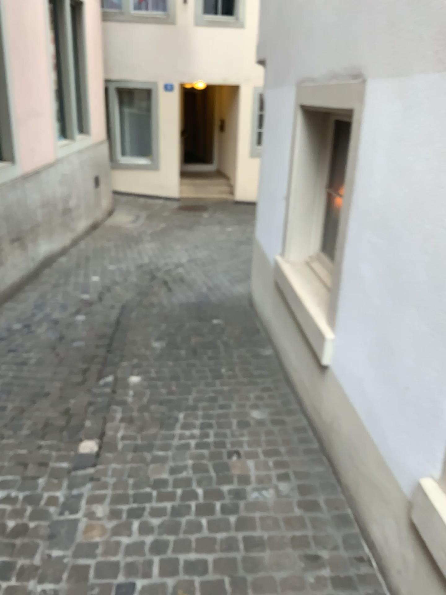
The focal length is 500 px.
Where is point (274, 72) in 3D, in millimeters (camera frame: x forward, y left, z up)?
(4297, -444, 1867)

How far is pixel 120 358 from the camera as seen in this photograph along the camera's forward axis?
381cm

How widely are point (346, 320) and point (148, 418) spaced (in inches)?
52.5

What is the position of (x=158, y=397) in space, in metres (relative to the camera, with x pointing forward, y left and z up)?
(3.23, 0.41, -0.68)

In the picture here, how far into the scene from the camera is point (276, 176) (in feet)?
13.7

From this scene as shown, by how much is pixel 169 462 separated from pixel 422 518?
136 centimetres

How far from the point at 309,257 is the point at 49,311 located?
2581mm

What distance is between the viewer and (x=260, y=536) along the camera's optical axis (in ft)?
6.78

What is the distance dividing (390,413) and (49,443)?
1800mm

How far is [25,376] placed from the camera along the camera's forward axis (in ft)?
11.3

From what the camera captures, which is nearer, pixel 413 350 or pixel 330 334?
pixel 413 350

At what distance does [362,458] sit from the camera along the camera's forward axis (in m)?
2.10

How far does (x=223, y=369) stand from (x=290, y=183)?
56.0 inches

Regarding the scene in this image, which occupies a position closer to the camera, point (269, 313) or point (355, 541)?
point (355, 541)

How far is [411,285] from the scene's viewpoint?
171cm

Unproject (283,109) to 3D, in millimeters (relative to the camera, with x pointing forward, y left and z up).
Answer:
(3977, -484, 1434)

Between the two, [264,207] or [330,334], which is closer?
[330,334]

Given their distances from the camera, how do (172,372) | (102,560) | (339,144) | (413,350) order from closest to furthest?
(413,350), (102,560), (339,144), (172,372)

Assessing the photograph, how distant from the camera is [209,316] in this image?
15.5 ft

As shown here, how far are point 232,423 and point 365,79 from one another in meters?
1.93

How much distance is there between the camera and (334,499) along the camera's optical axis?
226 cm

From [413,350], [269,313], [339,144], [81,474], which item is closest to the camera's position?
[413,350]

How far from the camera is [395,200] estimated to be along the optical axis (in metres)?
1.83
